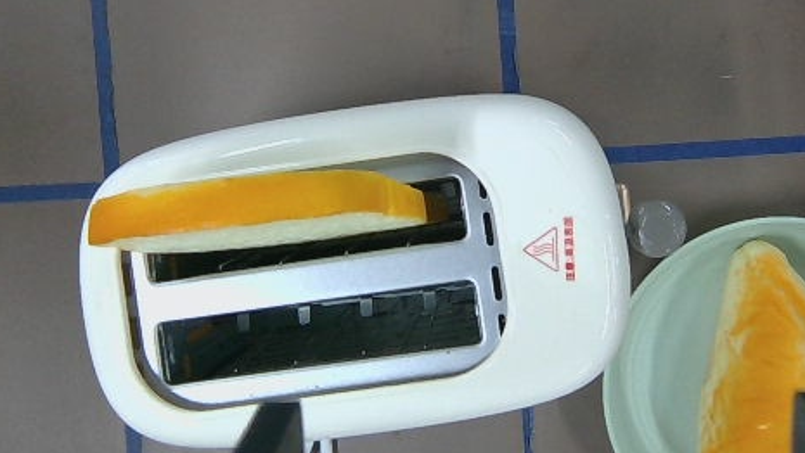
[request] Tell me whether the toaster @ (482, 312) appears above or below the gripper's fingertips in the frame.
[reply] above
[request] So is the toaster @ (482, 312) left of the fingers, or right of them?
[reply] left
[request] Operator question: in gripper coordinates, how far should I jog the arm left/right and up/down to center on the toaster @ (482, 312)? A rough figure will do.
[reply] 1 cm to the left, then 4 cm down
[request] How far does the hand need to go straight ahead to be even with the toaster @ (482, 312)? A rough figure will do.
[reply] approx. 16 cm
